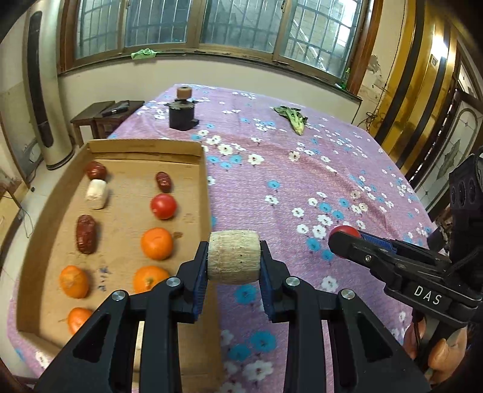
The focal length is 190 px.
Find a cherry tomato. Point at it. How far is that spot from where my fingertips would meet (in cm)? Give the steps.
Where the fingertips would meet: pixel (232, 247), depth ≈ 13.1 cm
Cherry tomato: pixel (163, 205), depth ≈ 19.8 cm
Ahead = object depth − fingertip depth = 19.8 − 13.1 = 6.7 cm
Right of the fingertips ≈ -7.7 cm
Down from the fingertips ≈ -2.7 cm
Straight-line distance = √(ahead² + right² + down²) = √(6.7² + (-7.7)² + (-2.7)²) = 10.6 cm
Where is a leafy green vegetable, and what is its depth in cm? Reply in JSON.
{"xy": [292, 113], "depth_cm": 52.6}
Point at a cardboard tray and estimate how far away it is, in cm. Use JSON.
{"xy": [131, 161], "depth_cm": 26.8}
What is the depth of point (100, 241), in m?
0.17
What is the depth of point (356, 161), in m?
0.44
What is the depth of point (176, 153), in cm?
27.8
